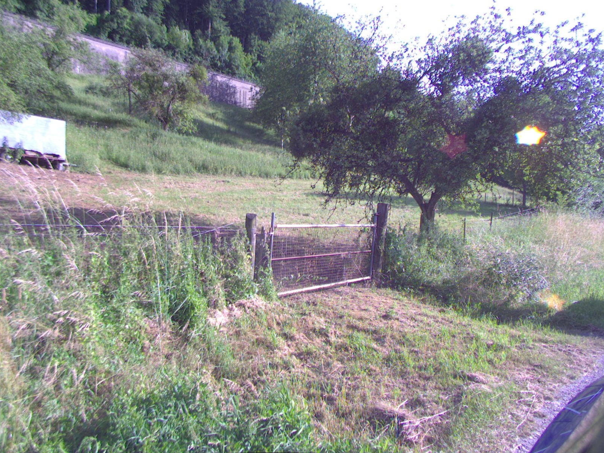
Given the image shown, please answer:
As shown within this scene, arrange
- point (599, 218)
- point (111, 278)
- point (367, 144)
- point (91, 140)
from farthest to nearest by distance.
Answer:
point (91, 140) → point (599, 218) → point (367, 144) → point (111, 278)

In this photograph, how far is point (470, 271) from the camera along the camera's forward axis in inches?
344

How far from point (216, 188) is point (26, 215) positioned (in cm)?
1296

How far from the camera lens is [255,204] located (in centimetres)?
1866

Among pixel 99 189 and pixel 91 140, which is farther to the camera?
pixel 91 140

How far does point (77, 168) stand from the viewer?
1925 centimetres

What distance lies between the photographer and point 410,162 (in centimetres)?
1092

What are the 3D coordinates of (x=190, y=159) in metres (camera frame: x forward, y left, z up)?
(27.43, 8.37, 4.86)

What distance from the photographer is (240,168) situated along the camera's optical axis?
29857mm

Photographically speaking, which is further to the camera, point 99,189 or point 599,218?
point 599,218

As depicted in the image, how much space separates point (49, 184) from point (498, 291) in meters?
15.9

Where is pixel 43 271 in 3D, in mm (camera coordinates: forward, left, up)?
(3611, 2612, -437)

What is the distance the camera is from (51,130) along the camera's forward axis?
18421mm

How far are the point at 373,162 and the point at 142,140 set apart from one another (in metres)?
22.4

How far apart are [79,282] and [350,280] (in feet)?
15.7

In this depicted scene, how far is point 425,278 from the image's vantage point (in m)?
7.94

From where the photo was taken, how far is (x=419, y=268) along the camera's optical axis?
8.24m

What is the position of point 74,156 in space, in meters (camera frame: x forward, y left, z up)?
(20.02, 12.70, 3.77)

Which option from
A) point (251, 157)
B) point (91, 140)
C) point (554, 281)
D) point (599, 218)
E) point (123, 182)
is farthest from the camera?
point (251, 157)

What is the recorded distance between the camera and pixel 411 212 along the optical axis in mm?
21766

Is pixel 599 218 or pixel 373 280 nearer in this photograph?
pixel 373 280

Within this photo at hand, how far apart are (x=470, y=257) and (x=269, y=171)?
2358 centimetres

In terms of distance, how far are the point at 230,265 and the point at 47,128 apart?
61.1 ft
